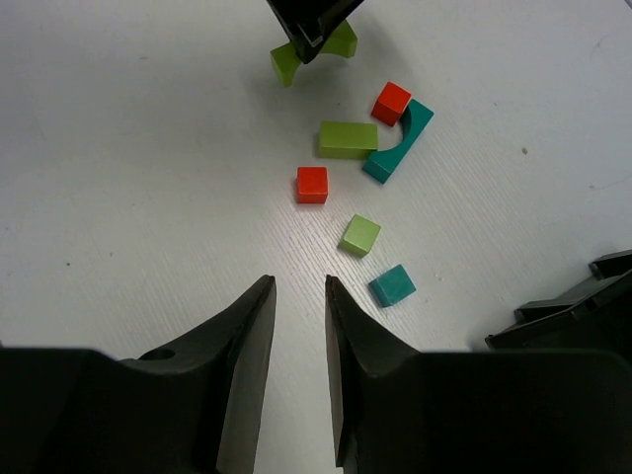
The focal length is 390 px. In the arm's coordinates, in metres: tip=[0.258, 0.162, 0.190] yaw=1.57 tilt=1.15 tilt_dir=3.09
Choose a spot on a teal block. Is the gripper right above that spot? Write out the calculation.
Teal block: at (391, 286)
Going straight down, the gripper lands at: (288, 316)
Offset right in the picture: about 0.080 m
Offset up in the picture: about 0.022 m
Picture right, in the arm's axes = (cos(yaw), sin(yaw)) = (cos(1.57), sin(1.57)) = (0.001, 1.000)
Picture up, in the arm's axes = (-sin(yaw), cos(yaw)) = (-1.000, 0.001)
Move = offset right * picture right + offset up * picture up = 0.080 * (0.001, 1.000) + 0.022 * (-1.000, 0.001) = (-0.022, 0.080) m
New position = tip + move = (0.258, 0.162) + (-0.022, 0.080) = (0.236, 0.242) m
Length of the move = sqrt((-0.022)^2 + 0.080^2) = 0.083 m
Lined up (within 0.02 m)? 0.083 >= 0.02, so no
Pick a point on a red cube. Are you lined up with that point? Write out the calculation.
Red cube: at (393, 99)
Going straight down, the gripper lands at: (288, 316)
Offset right in the picture: about 0.089 m
Offset up in the picture: about 0.191 m
Picture right, in the arm's axes = (cos(yaw), sin(yaw)) = (cos(1.57), sin(1.57)) = (0.001, 1.000)
Picture up, in the arm's axes = (-sin(yaw), cos(yaw)) = (-1.000, 0.001)
Move = offset right * picture right + offset up * picture up = 0.089 * (0.001, 1.000) + 0.191 * (-1.000, 0.001) = (-0.191, 0.089) m
New position = tip + move = (0.258, 0.162) + (-0.191, 0.089) = (0.067, 0.251) m
Length of the move = sqrt((-0.191)^2 + 0.089^2) = 0.211 m
Lined up (within 0.02 m)? 0.211 >= 0.02, so no
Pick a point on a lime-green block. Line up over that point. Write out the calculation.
Lime-green block: at (350, 140)
Going straight down, the gripper lands at: (288, 316)
Offset right in the picture: about 0.049 m
Offset up in the picture: about 0.148 m
Picture right, in the arm's axes = (cos(yaw), sin(yaw)) = (cos(1.57), sin(1.57)) = (0.001, 1.000)
Picture up, in the arm's axes = (-sin(yaw), cos(yaw)) = (-1.000, 0.001)
Move = offset right * picture right + offset up * picture up = 0.049 * (0.001, 1.000) + 0.148 * (-1.000, 0.001) = (-0.148, 0.049) m
New position = tip + move = (0.258, 0.162) + (-0.148, 0.049) = (0.110, 0.211) m
Length of the move = sqrt((-0.148)^2 + 0.049^2) = 0.156 m
Already lined up (within 0.02 m)? 0.156 >= 0.02, so no
